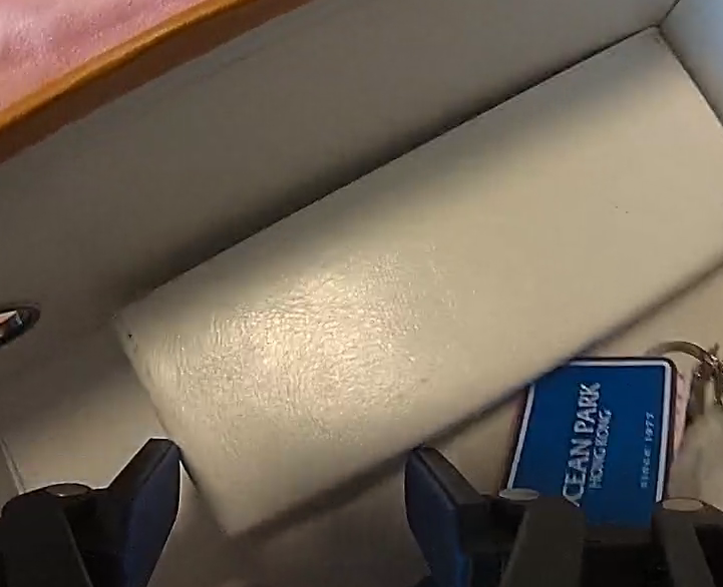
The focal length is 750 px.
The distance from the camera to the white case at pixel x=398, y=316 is 16.5 cm.
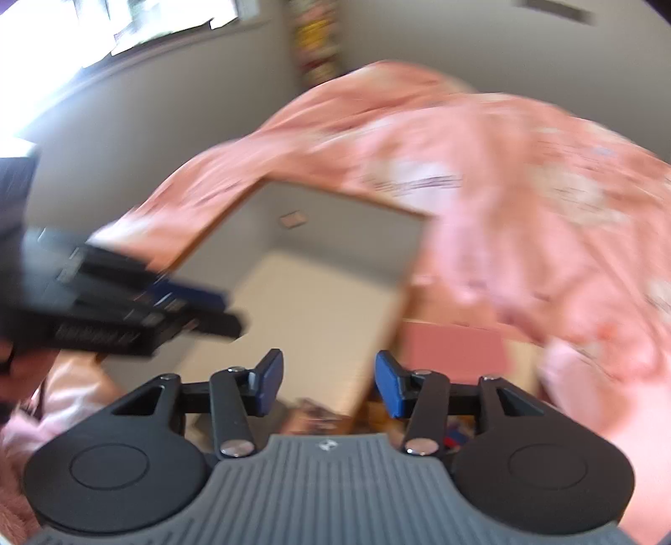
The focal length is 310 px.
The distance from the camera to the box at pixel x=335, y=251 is 41.8 cm.
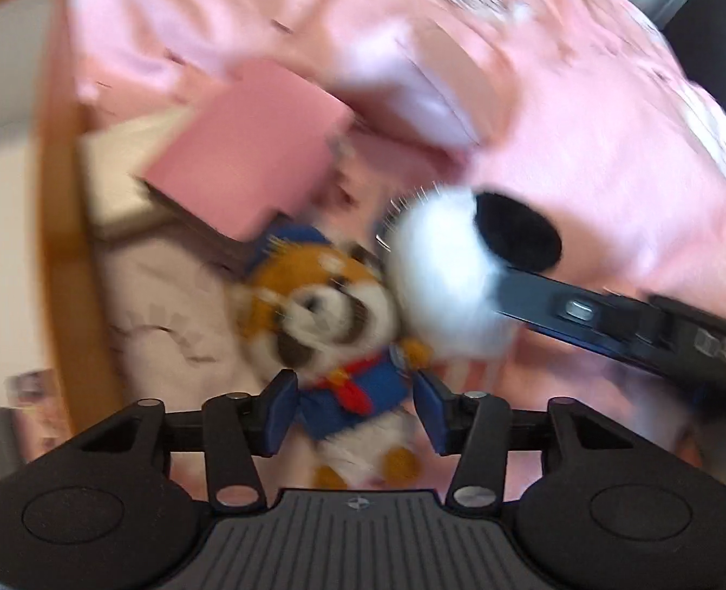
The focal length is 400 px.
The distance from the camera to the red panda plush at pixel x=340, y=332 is 16.3 cm.
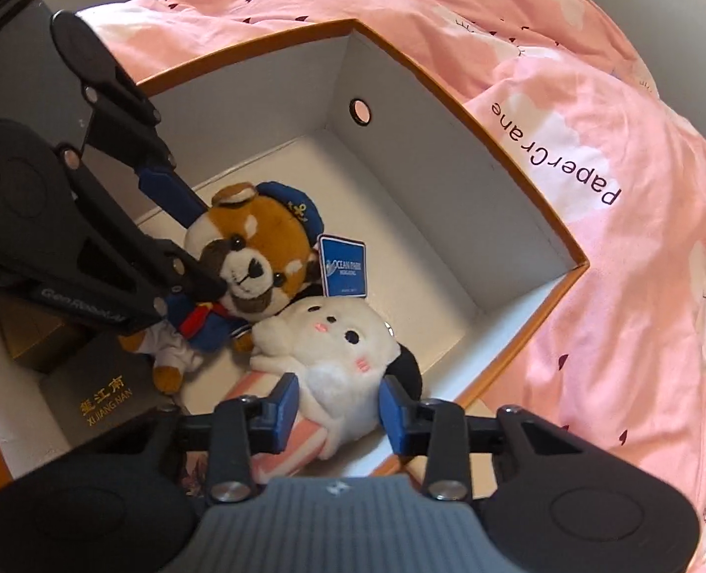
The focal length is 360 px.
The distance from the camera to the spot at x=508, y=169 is 19.5 cm.
